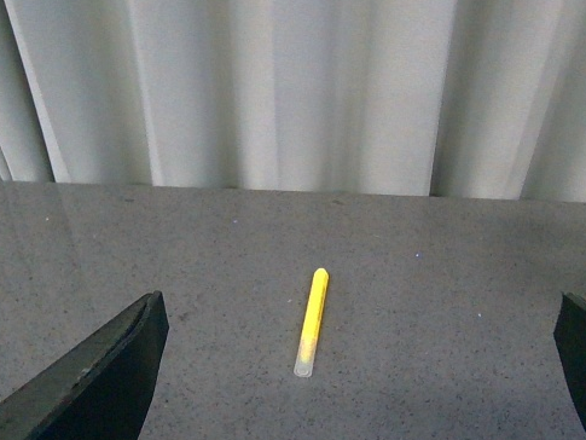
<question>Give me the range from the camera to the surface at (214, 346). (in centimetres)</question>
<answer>It's 43.7cm away.</answer>
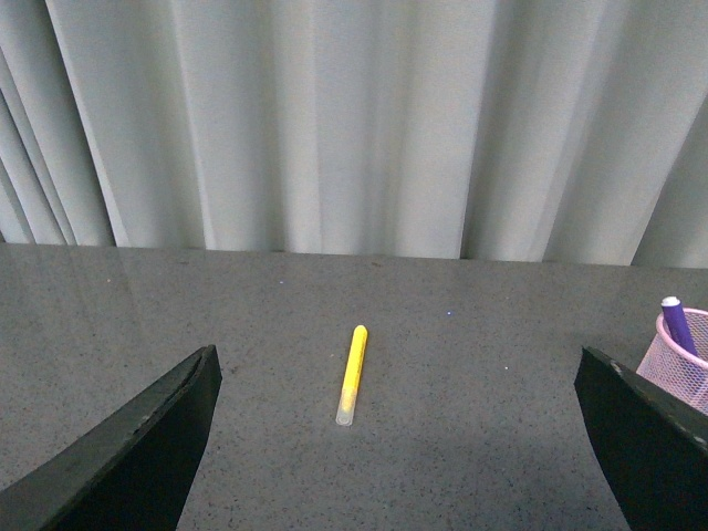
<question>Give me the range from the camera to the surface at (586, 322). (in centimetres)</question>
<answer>It's 55.4cm away.</answer>
